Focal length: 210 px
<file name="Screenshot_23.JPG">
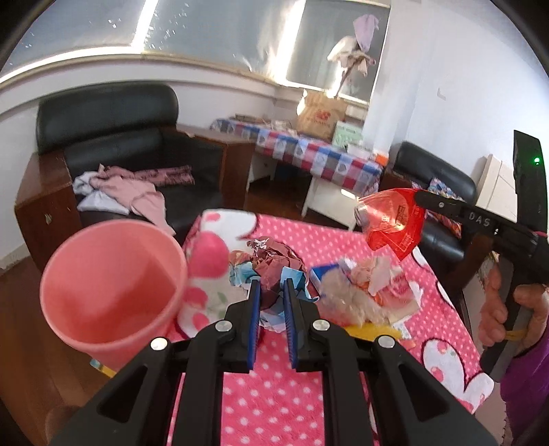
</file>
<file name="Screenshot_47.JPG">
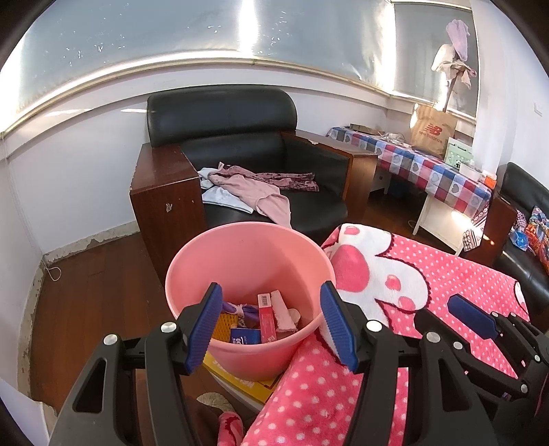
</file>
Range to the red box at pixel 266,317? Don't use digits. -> three hundred forty-two millimetres
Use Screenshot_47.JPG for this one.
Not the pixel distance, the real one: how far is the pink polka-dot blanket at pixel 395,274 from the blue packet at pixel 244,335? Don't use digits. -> two hundred seventy-four millimetres
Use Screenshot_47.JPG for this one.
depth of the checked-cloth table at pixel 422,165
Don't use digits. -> one thousand eleven millimetres
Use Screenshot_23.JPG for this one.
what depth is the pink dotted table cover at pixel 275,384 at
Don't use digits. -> one hundred seventy-nine millimetres
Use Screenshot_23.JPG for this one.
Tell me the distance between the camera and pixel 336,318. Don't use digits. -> two hundred fifty-one millimetres
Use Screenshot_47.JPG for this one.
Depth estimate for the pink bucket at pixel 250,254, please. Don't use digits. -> three hundred eighty millimetres
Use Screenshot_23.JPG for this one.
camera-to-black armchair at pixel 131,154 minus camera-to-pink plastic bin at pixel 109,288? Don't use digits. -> four hundred seventy-five millimetres
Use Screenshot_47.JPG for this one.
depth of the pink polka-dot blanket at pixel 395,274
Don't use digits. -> three hundred three millimetres
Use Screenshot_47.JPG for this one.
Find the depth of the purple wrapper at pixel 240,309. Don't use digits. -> three hundred eighty-nine millimetres
